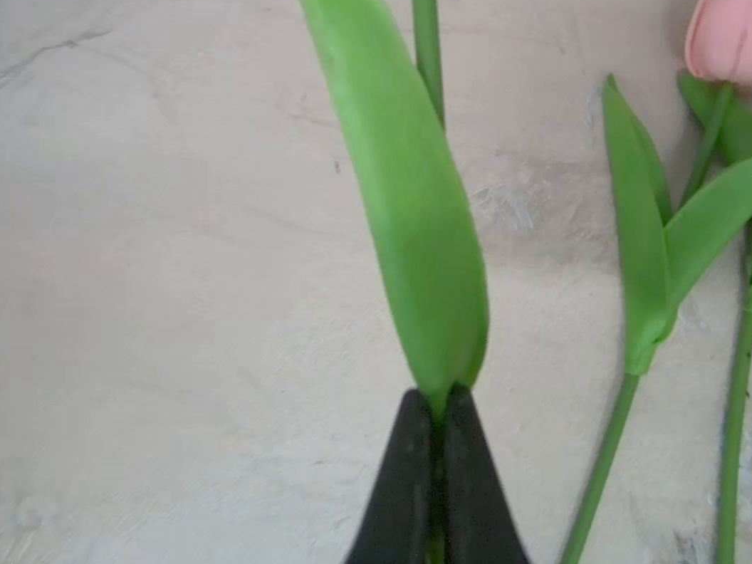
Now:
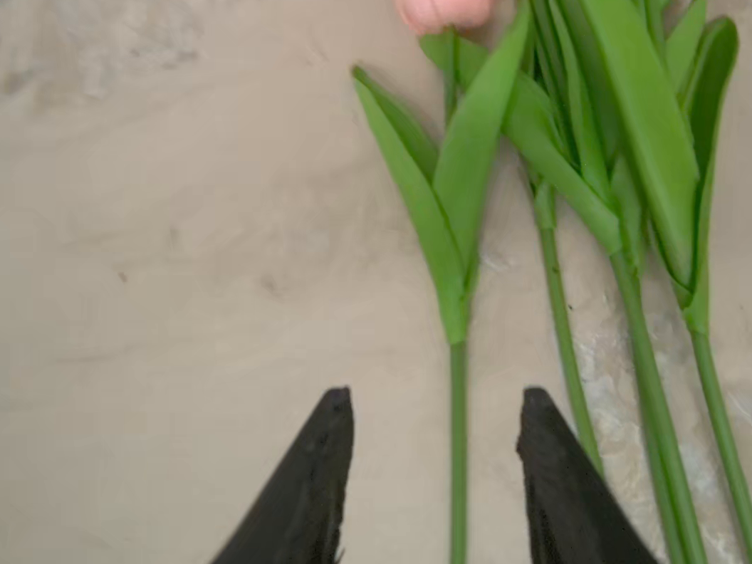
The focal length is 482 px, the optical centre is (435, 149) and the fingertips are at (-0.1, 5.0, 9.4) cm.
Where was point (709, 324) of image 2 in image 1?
out of view
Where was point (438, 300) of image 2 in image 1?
[623, 327]
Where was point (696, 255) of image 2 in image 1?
out of view
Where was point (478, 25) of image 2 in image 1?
out of view
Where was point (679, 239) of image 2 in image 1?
out of view
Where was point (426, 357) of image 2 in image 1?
[593, 371]
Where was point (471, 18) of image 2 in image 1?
out of view
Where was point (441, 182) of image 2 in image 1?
[675, 229]
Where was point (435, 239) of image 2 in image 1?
[651, 275]
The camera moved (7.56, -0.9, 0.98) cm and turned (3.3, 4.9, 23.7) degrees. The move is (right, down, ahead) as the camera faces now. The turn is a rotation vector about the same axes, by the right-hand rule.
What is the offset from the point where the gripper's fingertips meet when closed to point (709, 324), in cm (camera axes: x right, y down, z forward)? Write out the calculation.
Same point in image 1: out of view, so can't triangulate
Depth by eye ≈ 14.9 cm
Right of the camera ≈ 8.5 cm
Down from the camera ≈ 5.1 cm
From the fingertips = (right, down, depth) - fingertips = (8.5, 5.1, 14.9) - (-0.1, 5.0, 9.4) = (8.6, 0.1, 5.5) cm
Between the fingers? no
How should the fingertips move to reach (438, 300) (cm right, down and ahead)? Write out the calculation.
Same point in image 1: (623, 327)
Lens distortion: small
Without the rotation = (623, 327) rotated by (-3.3, -4.9, -23.7) degrees = (640, 270)
Shift in x = 640 - 438 = 202 px
Pixels from centre = 640 - 435 = 205 px
Depth = (focal length · move right - pixels from centre · move ahead) / shift = (482 · 7.56 - 205 · 0.98) / 202 = (3643.92 - 200.9) / 202 = 3443.02 / 202 = 17.0 cm
Right of the camera ≈ 0.1 cm
Down from the camera ≈ 5.0 cm
From the fingertips = (right, down, depth) - fingertips = (0.1, 5.0, 17.0) - (-0.1, 5.0, 9.4) = (0.2, 0.0, 7.6) cm
Between the fingers? no
